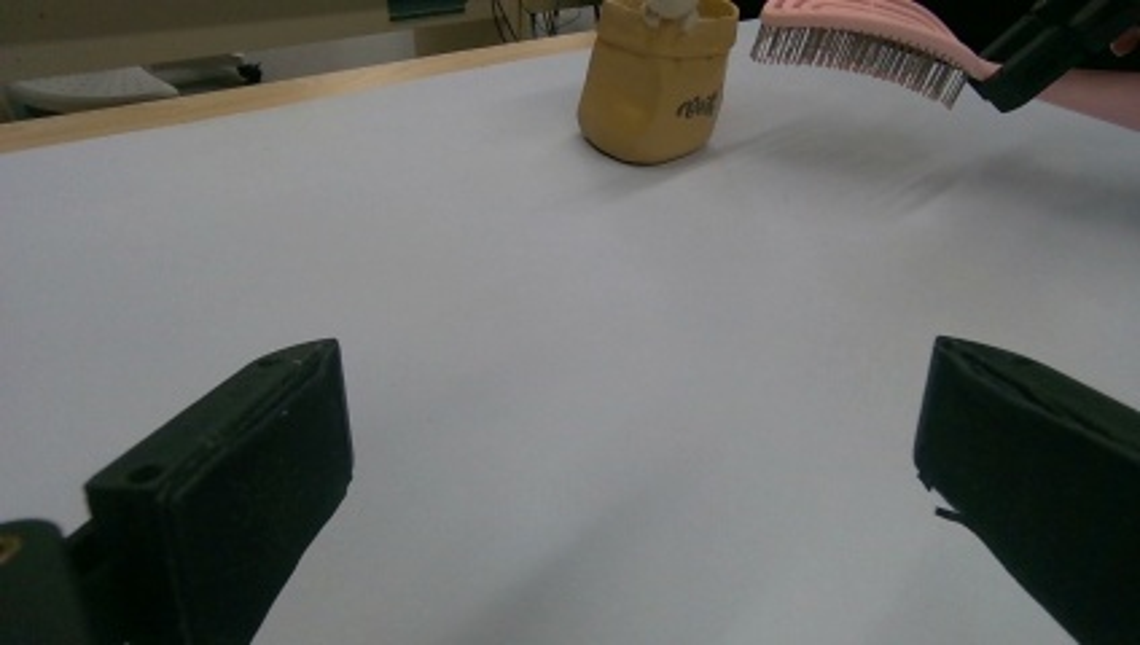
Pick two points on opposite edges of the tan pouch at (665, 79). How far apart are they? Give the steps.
Actual size ≈ 7.4 cm
Edges: (591, 62), (722, 92)
Size in pixels = sqrt((722 - 591)^2 + (92 - 62)^2) = 134 px
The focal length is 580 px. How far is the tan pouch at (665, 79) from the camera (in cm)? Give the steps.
Depth = focal length * actual size / size in pixels = 580 * 7.4 / 134 = 32.0 cm
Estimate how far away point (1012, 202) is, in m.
0.34
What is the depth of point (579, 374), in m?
0.20
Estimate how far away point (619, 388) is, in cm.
20.2
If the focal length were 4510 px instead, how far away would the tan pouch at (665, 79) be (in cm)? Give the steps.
Depth = focal length * actual size / size in pixels = 4510 * 7.4 / 134 = 249.1 cm
